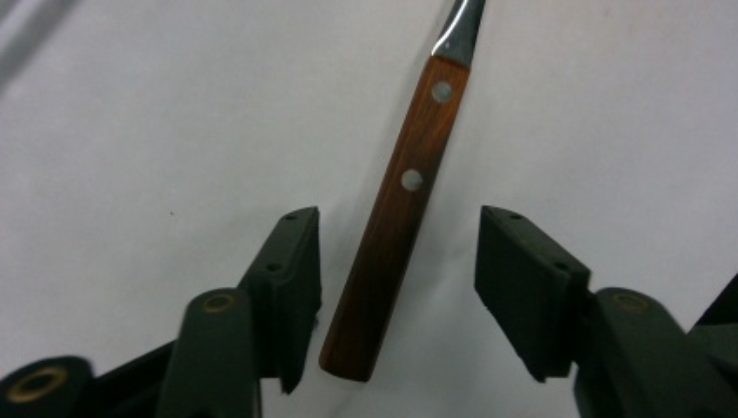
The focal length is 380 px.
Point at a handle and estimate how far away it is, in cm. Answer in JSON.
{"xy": [395, 216], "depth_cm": 10.6}
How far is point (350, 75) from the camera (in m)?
0.117
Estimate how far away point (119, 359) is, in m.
0.115
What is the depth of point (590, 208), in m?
0.121
